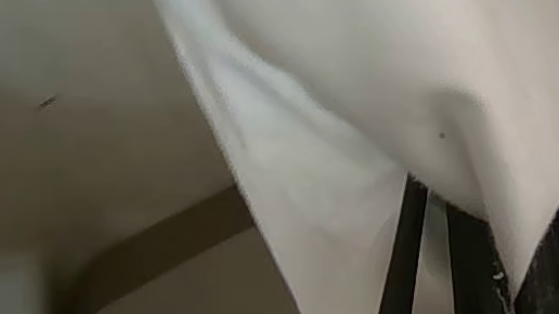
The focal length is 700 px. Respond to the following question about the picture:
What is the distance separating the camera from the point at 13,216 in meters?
0.662

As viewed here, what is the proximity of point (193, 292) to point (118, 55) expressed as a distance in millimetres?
212

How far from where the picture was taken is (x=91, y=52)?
0.628 meters

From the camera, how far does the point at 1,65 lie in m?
0.614

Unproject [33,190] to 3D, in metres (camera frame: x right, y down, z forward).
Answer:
(-0.202, 0.028, 0.657)

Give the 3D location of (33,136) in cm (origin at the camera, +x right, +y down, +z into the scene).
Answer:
(-19.7, -1.7, 64.1)

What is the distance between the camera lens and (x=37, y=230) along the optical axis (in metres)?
0.671

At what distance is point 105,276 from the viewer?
0.651m

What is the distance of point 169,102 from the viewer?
2.158 feet

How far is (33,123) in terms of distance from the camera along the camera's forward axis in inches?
25.09

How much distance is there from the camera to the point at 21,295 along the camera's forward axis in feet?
2.036

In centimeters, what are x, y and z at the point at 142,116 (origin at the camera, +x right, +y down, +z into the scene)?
(-11.5, -3.6, 65.7)

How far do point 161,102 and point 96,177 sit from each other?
0.087 meters

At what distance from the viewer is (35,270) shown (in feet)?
2.163
